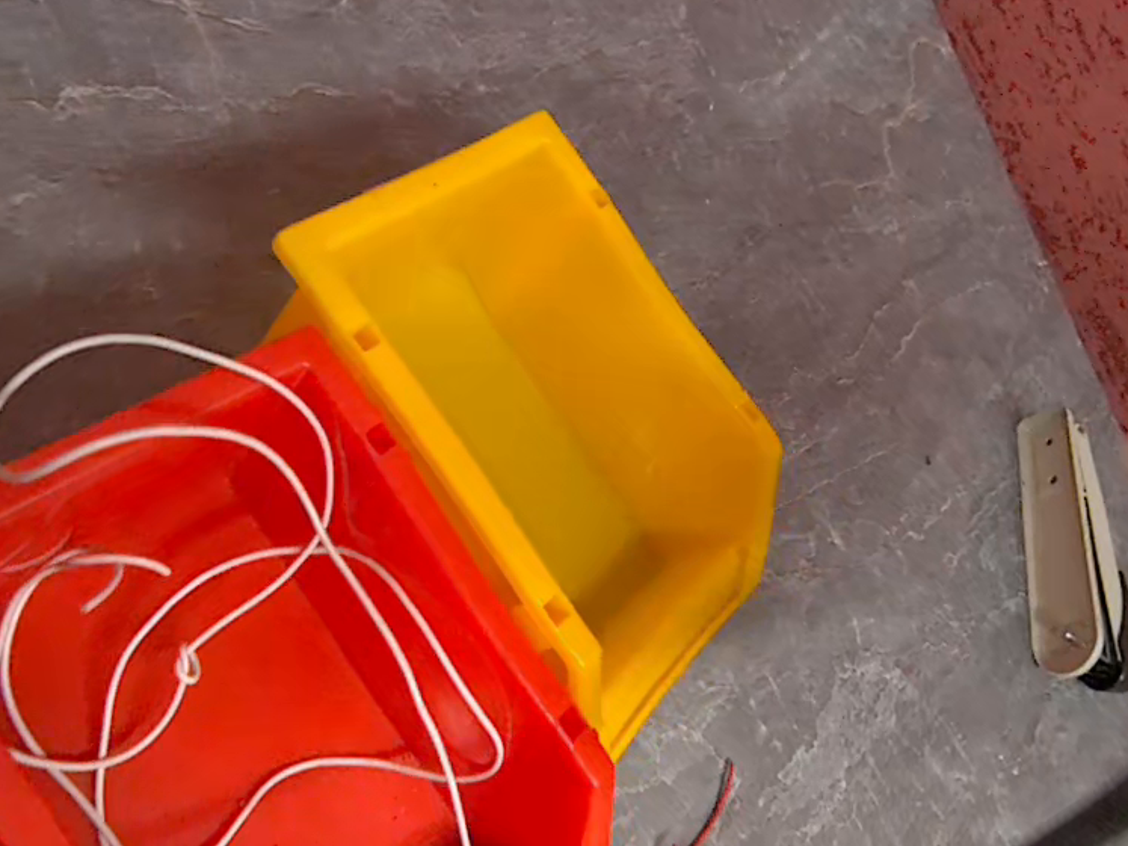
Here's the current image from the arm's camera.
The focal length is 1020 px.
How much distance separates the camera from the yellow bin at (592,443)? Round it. approximately 41 cm
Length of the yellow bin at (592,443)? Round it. approximately 19 cm
